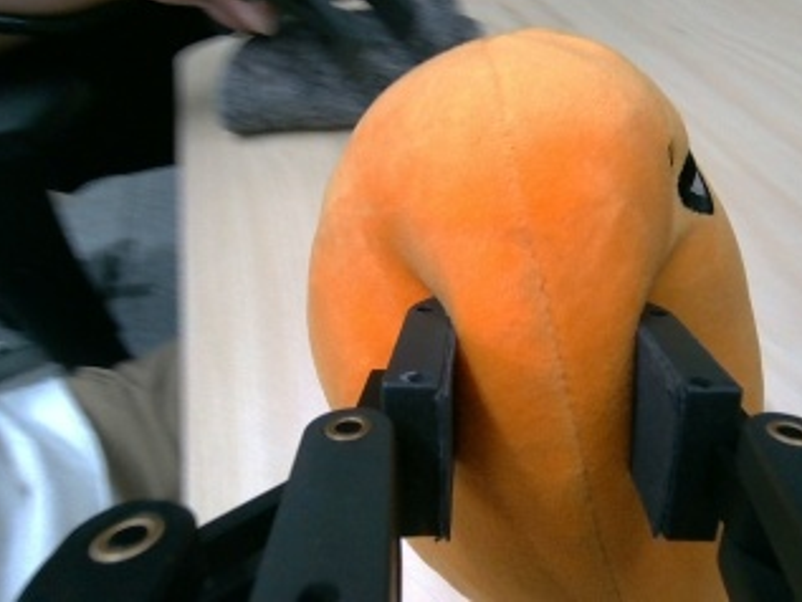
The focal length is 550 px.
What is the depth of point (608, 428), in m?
0.084
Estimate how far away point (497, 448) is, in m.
0.086
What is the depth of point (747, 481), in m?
0.064
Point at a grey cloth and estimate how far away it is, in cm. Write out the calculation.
Pixel: (299, 87)
Opposite edges: (222, 100), (463, 42)
Span in pixels = √((463 − 222)² + (100 − 42)²) = 248 px
True span ≈ 16.1 cm
Distance = focal length × true span / span in pixels = 550 × 16.1 / 248 = 35.7 cm
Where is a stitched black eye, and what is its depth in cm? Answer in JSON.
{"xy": [694, 190], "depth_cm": 9.9}
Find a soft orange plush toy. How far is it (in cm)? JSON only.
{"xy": [504, 208], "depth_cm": 8.3}
